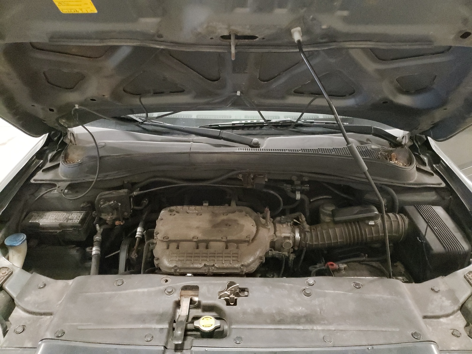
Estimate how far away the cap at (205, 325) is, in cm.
83.6
